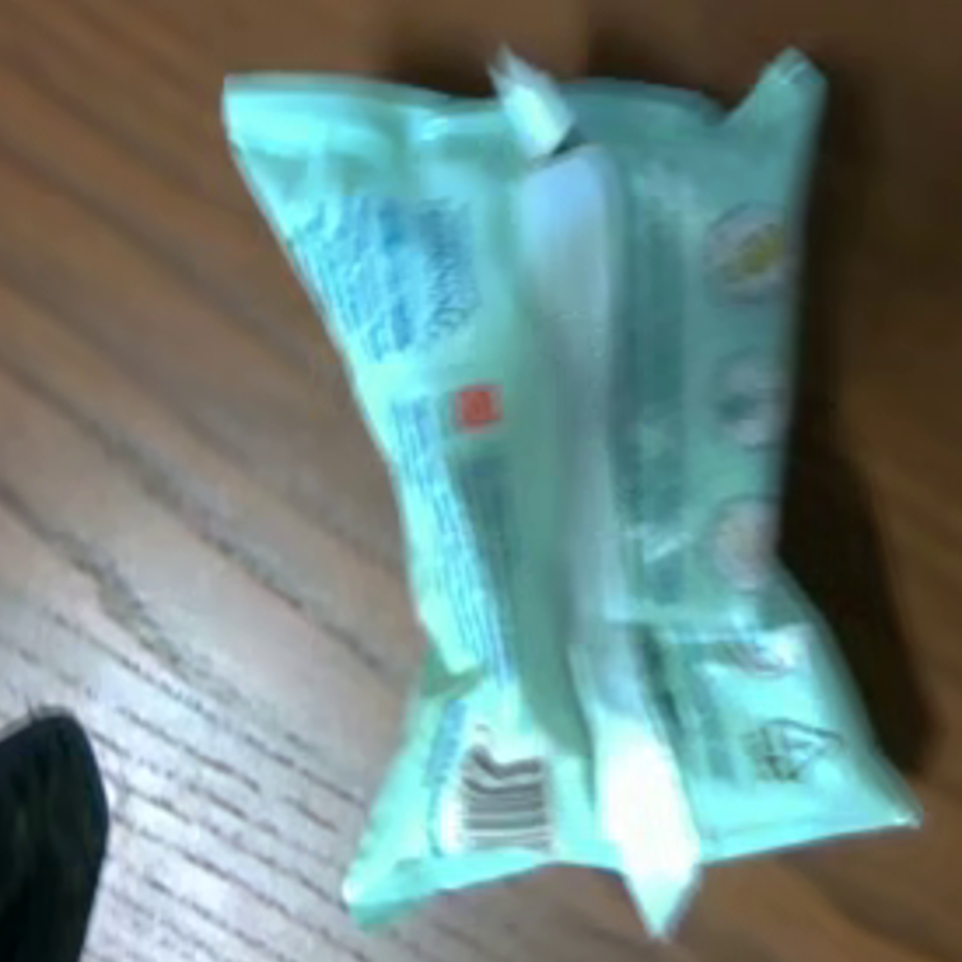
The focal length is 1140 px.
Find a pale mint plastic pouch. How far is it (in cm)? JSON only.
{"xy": [540, 236], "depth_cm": 15.0}
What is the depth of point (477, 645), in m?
0.155
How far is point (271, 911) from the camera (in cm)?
19.3
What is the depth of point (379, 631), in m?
0.191
